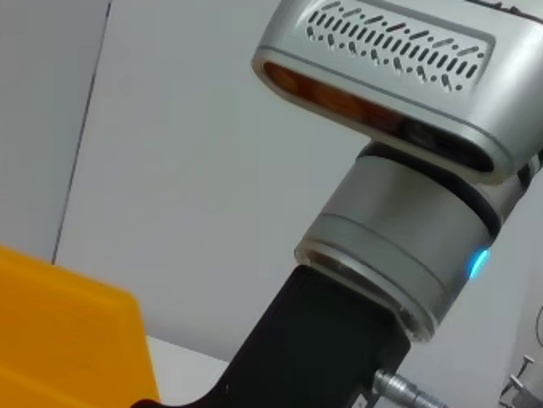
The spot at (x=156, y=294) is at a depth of eighty-seven centimetres.
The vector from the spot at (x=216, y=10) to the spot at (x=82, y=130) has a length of sixteen centimetres.
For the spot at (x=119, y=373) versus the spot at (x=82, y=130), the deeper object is the spot at (x=82, y=130).
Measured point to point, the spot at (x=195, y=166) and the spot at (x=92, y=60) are thirteen centimetres apart.
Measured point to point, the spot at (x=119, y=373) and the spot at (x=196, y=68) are forty centimetres apart.
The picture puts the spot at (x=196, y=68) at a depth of eighty-four centimetres.
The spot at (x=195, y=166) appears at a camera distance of eighty-five centimetres.
